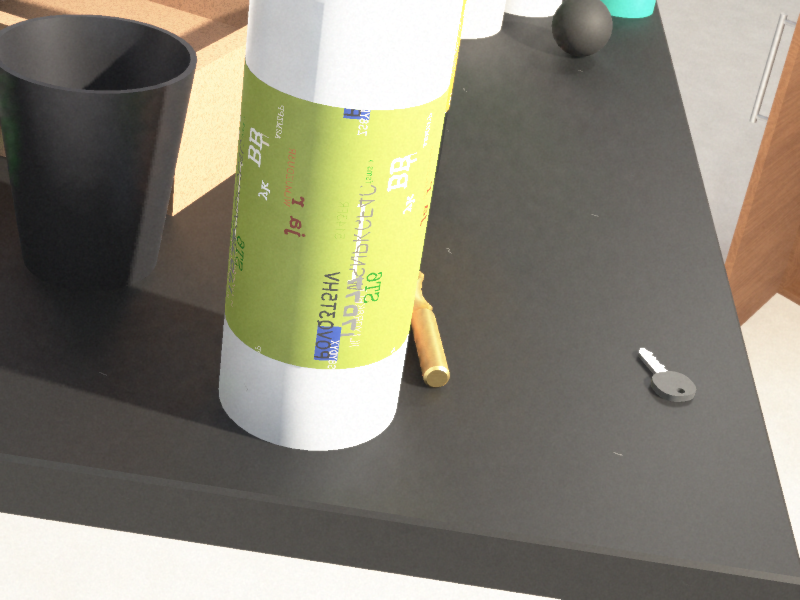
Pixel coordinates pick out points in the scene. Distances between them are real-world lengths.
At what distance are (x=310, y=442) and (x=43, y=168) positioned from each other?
0.169 m

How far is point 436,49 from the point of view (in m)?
0.478

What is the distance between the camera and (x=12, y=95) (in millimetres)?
577

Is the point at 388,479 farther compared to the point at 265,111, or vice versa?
the point at 388,479

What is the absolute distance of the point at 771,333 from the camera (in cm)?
234.2

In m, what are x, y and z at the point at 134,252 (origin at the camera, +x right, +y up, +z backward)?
(-0.122, 0.022, -0.628)

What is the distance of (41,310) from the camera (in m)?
0.612

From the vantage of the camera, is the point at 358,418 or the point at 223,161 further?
the point at 223,161

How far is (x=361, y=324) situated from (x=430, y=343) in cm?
9.0

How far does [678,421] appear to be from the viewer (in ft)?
1.983

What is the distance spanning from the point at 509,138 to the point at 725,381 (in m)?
0.259

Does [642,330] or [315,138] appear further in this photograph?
[642,330]

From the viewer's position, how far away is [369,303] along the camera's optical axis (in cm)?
52.1

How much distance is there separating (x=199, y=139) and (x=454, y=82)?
25.5 centimetres

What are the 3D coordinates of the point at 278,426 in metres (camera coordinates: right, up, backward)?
(-0.049, -0.051, -0.547)

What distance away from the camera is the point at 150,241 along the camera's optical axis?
0.634 m

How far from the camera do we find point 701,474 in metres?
0.573
